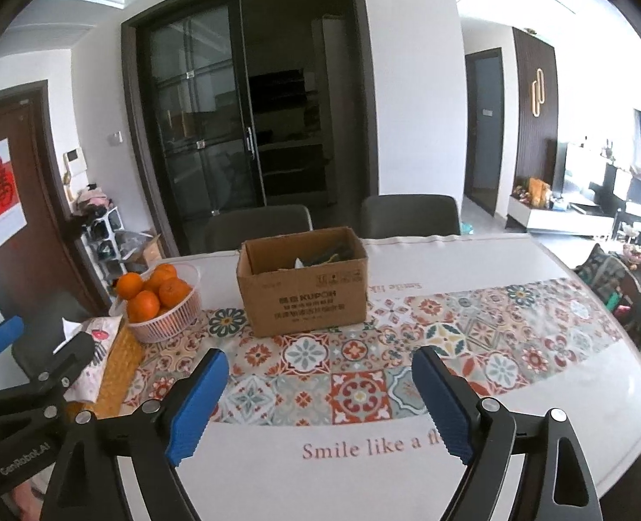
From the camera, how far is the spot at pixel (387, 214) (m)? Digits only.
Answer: 0.877
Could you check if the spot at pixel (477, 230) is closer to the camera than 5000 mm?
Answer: yes
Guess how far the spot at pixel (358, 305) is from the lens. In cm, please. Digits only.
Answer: 50.3
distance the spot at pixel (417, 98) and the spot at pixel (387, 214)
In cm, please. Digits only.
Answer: 96.6
